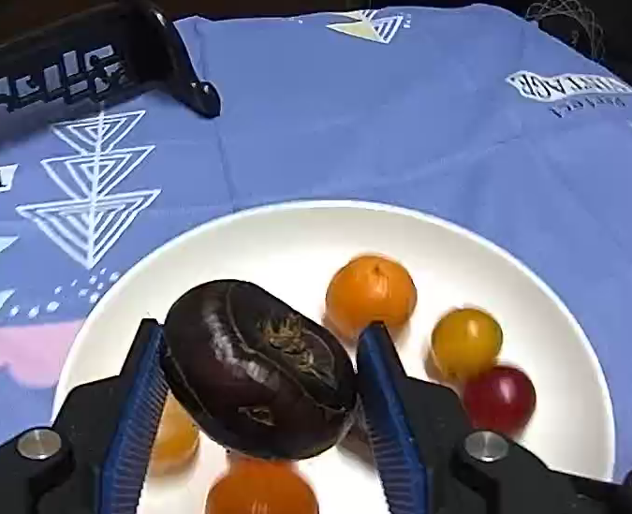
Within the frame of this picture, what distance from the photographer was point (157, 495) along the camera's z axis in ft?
0.766

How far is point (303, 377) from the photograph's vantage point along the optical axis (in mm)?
108

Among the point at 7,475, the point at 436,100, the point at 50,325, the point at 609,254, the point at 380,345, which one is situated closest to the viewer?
the point at 7,475

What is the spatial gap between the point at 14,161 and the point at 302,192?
0.240m

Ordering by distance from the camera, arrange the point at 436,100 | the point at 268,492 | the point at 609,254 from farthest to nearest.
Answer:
the point at 436,100
the point at 609,254
the point at 268,492

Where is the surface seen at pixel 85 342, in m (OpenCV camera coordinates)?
(-0.109, 0.043, 0.260)

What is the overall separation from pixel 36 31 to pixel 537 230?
1.346ft

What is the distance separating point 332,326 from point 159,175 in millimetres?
193

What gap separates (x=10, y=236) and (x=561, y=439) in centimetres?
35.9

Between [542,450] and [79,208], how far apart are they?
1.086ft

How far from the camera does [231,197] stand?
1.308ft

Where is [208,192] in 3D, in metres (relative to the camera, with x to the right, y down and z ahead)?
(-0.076, -0.046, 0.402)

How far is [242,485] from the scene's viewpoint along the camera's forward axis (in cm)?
20.5

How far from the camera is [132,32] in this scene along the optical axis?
1.519ft

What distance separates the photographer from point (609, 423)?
237mm

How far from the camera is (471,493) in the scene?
77 millimetres

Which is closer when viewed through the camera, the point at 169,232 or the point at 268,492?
the point at 268,492

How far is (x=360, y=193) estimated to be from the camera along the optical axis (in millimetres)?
407

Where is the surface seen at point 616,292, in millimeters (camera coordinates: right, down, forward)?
(196, 27, 339)

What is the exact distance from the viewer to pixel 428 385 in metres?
0.101

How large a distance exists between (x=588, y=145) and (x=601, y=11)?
101.0cm

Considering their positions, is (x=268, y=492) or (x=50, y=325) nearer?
(x=268, y=492)
